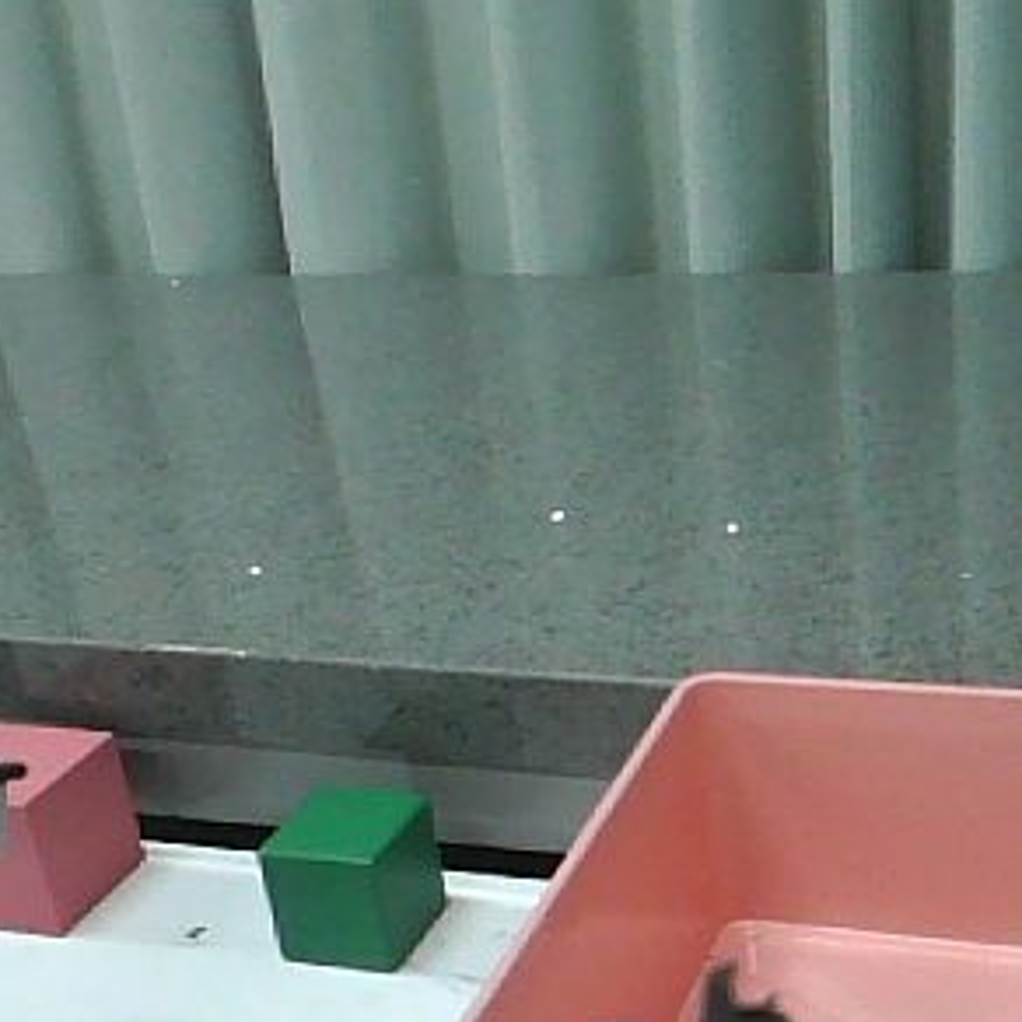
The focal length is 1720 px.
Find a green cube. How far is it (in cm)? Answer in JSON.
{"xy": [358, 890], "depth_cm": 62.6}
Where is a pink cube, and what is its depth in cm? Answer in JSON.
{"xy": [78, 845], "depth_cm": 69.0}
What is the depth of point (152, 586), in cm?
75.7
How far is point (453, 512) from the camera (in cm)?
81.1
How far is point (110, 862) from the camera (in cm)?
71.0
